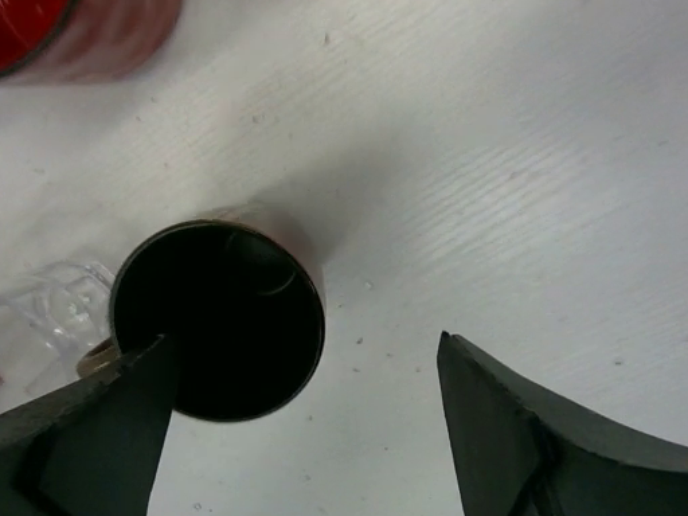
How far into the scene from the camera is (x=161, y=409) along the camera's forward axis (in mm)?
129

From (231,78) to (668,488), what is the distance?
0.212 meters

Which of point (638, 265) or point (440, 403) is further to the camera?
point (440, 403)

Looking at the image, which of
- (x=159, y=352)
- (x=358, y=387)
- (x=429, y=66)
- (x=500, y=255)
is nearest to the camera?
(x=159, y=352)

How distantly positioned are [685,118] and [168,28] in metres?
0.214

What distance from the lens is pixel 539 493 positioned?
0.079 meters

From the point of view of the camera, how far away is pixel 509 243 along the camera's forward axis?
0.235 metres

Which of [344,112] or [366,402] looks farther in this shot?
[366,402]

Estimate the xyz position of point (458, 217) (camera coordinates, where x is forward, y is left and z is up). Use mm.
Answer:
(233, -51, 18)

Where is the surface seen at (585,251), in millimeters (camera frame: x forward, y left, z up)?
(235, -107, 3)

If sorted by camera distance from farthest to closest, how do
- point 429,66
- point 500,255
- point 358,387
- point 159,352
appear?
point 358,387, point 500,255, point 429,66, point 159,352

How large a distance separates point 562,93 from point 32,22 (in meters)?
0.220

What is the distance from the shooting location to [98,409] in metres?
0.092

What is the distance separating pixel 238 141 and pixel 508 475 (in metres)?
0.179

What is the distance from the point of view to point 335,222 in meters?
0.236

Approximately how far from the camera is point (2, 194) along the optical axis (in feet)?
0.786

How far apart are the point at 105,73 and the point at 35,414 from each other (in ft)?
0.491

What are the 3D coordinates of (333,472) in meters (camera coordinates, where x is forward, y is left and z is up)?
(0.273, 0.005, -0.114)

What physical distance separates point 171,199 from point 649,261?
21.7 centimetres

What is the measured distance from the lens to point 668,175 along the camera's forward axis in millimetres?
224

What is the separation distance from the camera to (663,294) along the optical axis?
0.239 m

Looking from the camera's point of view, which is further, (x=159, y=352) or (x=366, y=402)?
(x=366, y=402)

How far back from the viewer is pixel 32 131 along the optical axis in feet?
0.758
